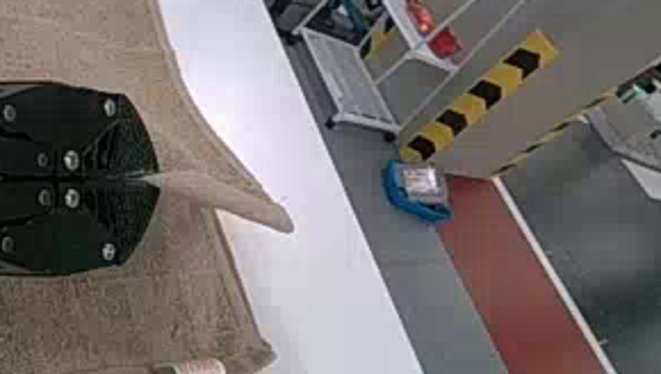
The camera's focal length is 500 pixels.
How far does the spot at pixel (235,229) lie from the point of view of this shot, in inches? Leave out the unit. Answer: 13.9
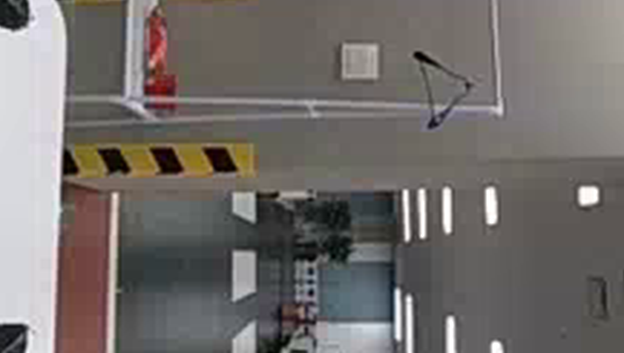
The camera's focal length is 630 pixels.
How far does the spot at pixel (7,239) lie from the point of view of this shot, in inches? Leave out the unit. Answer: 19.2
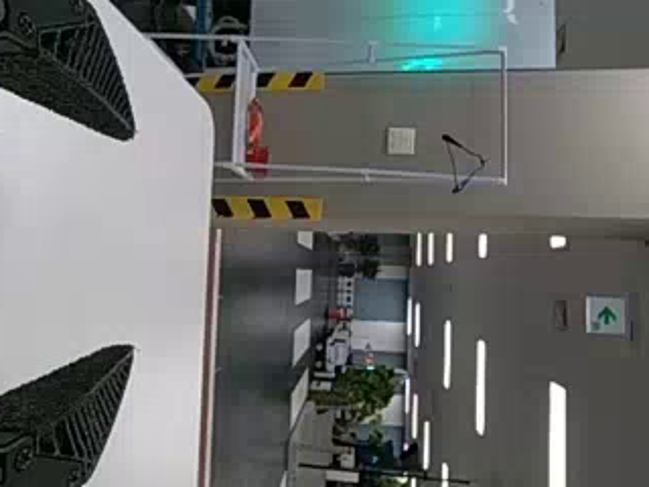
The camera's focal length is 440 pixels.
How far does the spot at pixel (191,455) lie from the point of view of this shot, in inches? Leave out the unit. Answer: 20.5
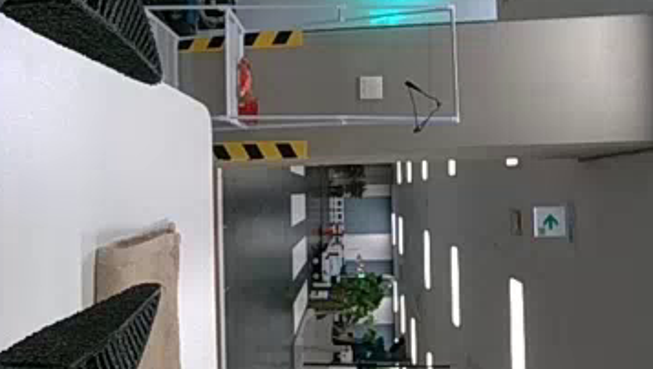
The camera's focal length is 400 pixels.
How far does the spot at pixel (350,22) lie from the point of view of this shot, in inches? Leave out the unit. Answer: 87.2
